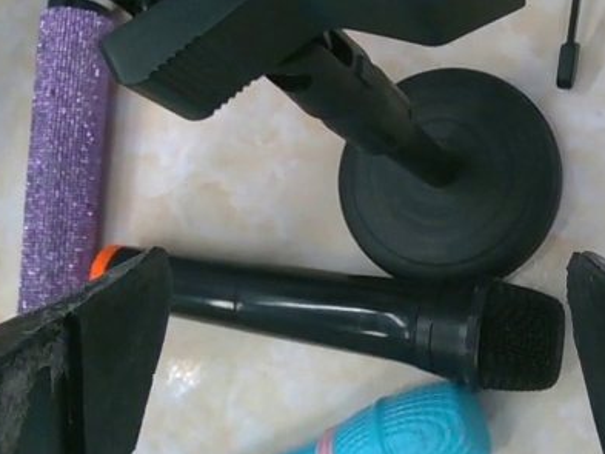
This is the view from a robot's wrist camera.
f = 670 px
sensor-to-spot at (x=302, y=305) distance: 31 cm
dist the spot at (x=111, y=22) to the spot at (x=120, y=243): 13 cm
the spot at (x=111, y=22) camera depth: 41 cm
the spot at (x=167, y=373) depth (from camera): 38 cm
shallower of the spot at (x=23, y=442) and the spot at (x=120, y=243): the spot at (x=23, y=442)
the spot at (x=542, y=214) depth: 29 cm
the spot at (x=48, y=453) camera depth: 10 cm
